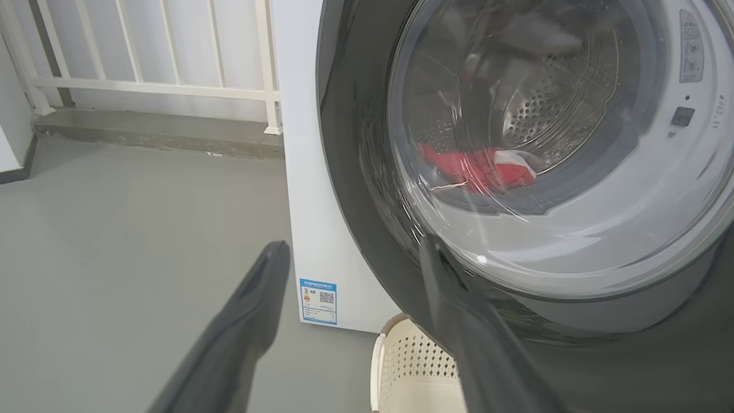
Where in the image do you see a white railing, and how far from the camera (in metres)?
(135, 87), 1.074 metres

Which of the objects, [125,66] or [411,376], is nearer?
[411,376]

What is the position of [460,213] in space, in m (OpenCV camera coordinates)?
(0.131, 0.010, 0.480)

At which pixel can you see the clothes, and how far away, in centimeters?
(481, 166), 48.4 centimeters

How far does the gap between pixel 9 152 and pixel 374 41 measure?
118.1cm

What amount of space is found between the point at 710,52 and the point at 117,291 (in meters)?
0.946

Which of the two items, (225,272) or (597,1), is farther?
(225,272)

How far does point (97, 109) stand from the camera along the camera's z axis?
3.961 feet

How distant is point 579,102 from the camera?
420mm

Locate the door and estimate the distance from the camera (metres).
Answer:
(350,118), 0.377 metres

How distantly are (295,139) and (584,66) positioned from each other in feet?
1.190

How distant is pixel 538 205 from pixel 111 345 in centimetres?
69.5

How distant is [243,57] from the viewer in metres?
0.989

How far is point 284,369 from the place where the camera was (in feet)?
1.788

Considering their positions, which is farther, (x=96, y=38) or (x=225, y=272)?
(x=96, y=38)

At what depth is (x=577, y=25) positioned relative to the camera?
1.190ft

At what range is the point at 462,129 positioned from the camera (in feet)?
1.521

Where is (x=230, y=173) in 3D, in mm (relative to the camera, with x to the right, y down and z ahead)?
(-420, -101, 1034)

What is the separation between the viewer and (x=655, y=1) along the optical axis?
314 mm

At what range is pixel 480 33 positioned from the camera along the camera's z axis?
0.377 meters
